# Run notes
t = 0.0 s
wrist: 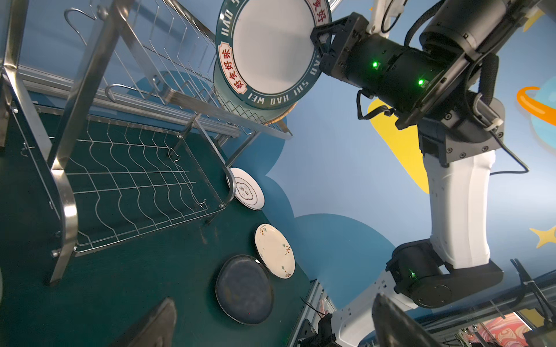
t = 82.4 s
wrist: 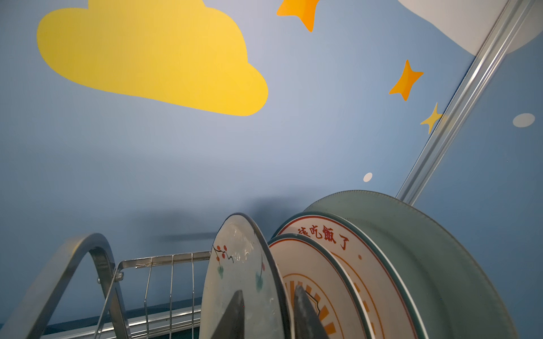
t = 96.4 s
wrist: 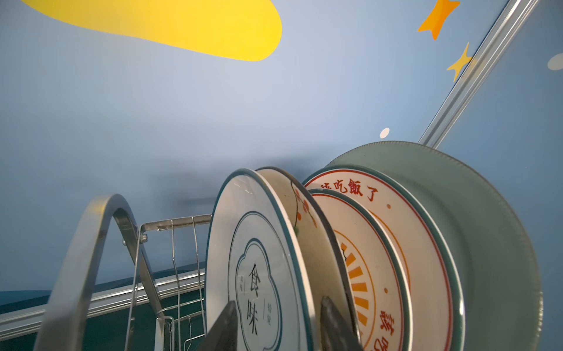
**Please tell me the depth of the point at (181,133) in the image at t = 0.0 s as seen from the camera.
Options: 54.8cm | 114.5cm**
54.8cm

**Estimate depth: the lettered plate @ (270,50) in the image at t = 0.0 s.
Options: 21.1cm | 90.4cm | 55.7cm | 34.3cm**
34.3cm

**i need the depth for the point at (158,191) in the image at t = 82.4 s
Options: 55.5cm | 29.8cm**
29.8cm

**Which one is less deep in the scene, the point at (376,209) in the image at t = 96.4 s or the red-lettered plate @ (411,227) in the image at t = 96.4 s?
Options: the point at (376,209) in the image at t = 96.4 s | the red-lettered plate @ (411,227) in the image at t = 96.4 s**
the red-lettered plate @ (411,227) in the image at t = 96.4 s

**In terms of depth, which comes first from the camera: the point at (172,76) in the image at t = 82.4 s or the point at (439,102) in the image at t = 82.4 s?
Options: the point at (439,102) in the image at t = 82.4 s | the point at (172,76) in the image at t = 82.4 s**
the point at (172,76) in the image at t = 82.4 s

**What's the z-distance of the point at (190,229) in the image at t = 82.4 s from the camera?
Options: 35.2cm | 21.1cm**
35.2cm

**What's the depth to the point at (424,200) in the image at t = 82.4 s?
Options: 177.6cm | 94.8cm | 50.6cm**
50.6cm

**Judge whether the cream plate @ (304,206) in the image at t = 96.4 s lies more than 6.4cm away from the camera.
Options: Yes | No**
Yes

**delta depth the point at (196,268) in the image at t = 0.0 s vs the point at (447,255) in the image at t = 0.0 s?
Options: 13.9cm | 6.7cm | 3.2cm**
13.9cm

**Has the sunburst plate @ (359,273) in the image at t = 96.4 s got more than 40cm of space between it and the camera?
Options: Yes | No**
No

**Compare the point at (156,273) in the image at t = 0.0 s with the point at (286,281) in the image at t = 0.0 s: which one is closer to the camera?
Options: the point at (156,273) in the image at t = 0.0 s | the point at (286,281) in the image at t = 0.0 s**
the point at (156,273) in the image at t = 0.0 s

